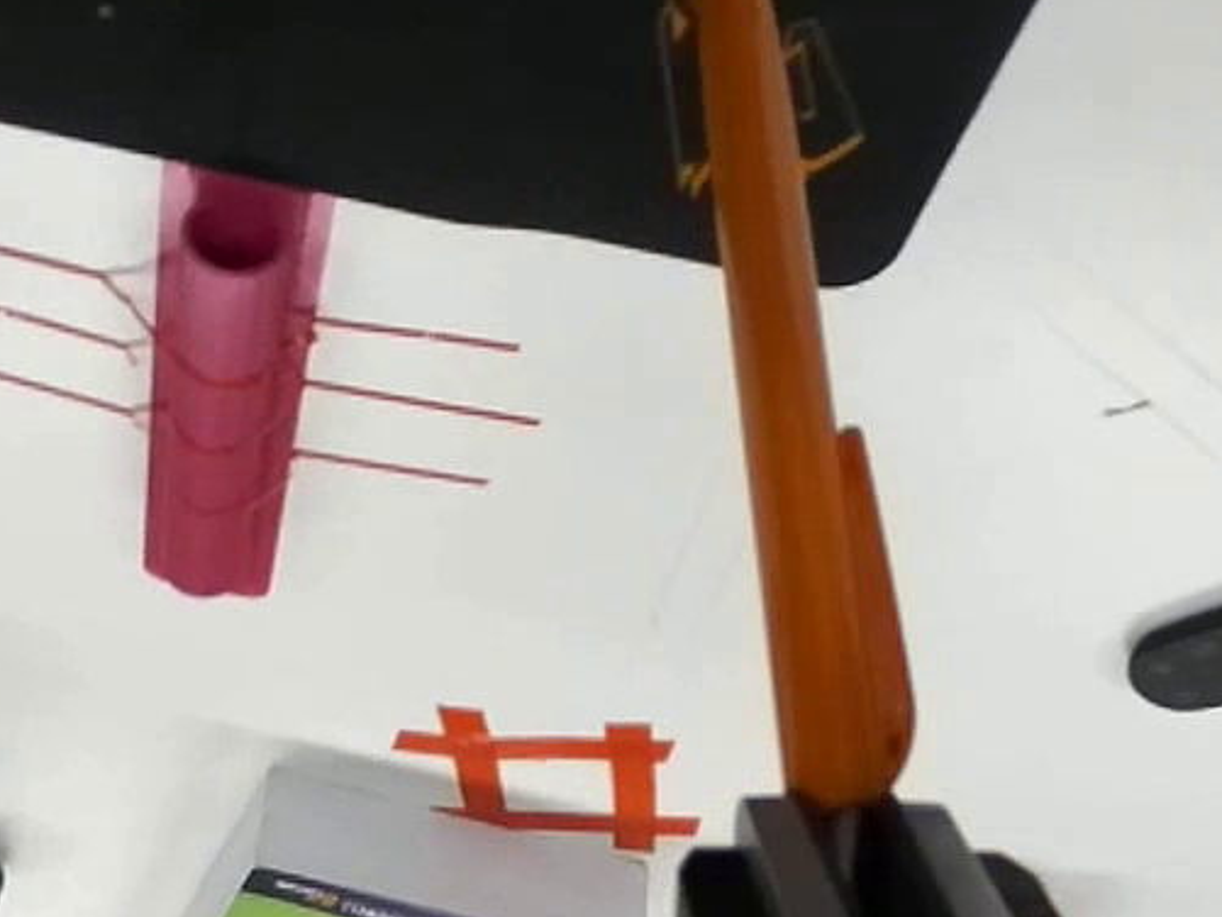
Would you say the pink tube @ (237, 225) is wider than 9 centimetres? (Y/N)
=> N
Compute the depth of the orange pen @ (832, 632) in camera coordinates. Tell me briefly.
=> About 17.3 centimetres from the camera.
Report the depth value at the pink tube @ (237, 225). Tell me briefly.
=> 42.9 centimetres, roughly.
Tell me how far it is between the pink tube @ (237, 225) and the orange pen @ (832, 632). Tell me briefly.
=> 30.1 centimetres
